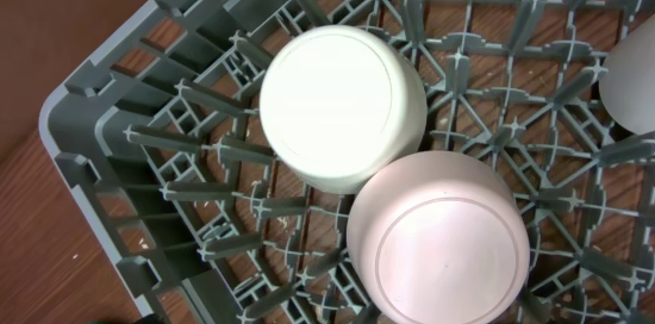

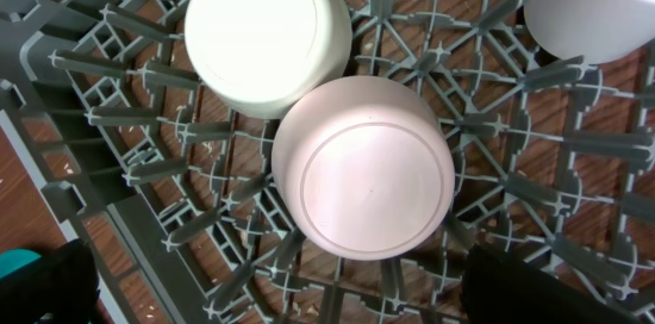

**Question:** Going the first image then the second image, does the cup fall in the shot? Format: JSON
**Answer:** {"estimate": "no"}

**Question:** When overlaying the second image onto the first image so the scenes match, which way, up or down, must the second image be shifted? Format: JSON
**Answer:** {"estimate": "down"}

